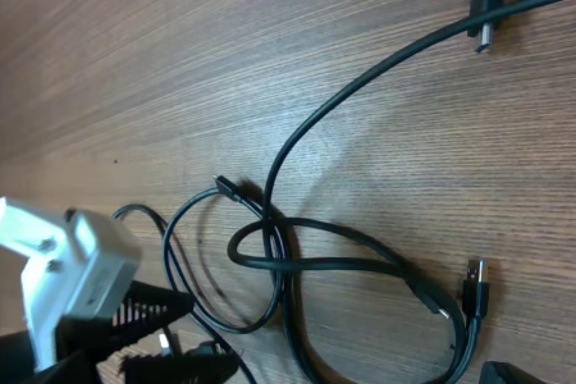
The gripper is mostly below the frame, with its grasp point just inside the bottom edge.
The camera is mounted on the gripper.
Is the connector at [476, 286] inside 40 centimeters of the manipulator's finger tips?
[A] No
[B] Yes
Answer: [B]
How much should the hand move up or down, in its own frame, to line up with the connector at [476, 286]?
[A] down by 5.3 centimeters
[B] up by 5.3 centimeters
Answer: [A]
